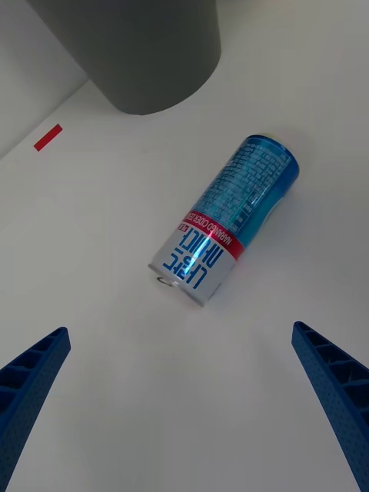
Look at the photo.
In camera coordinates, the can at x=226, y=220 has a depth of 0.21 meters.
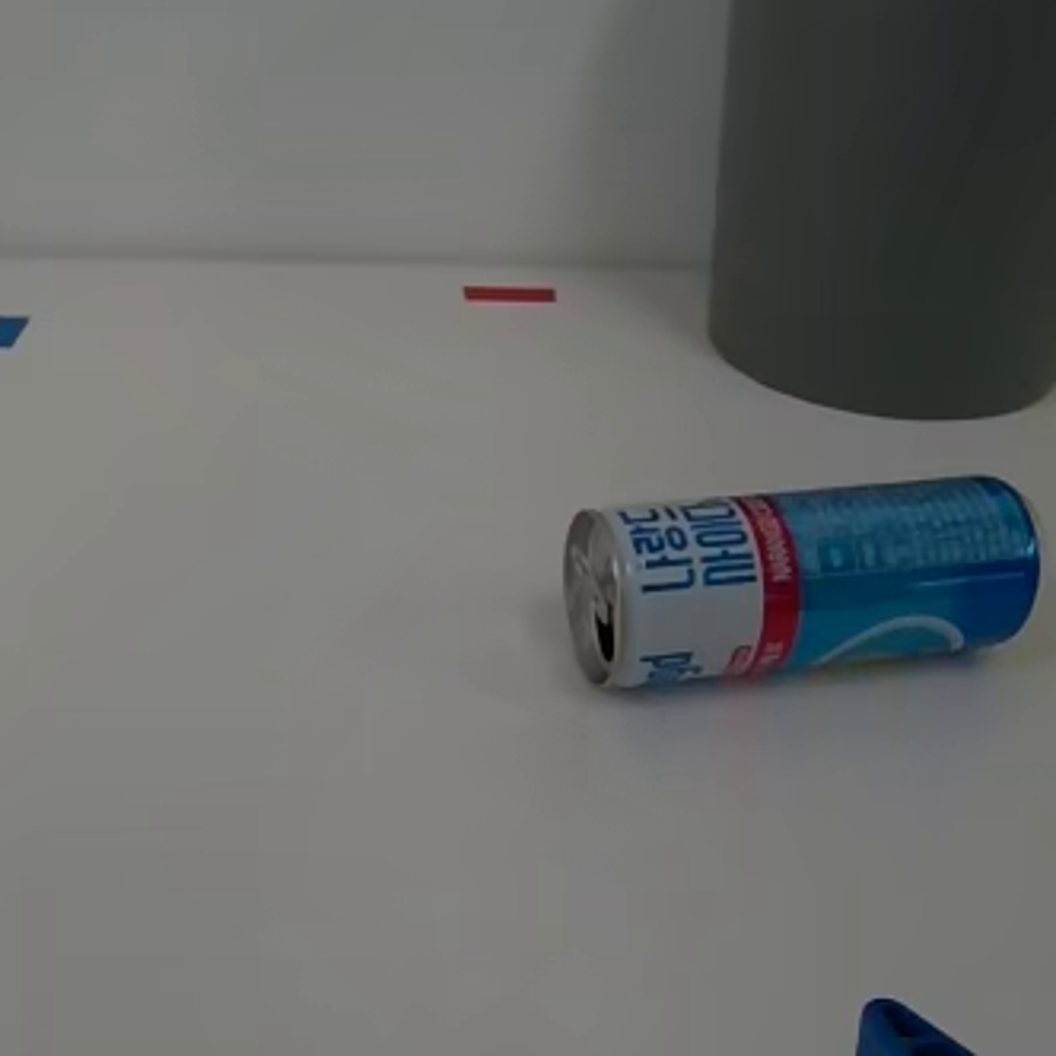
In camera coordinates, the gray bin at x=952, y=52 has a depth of 0.43 meters.
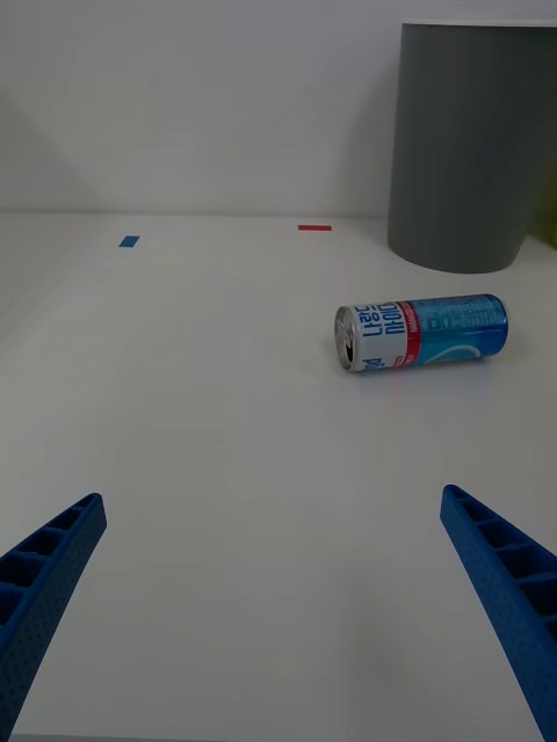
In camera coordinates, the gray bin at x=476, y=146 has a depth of 0.43 meters.
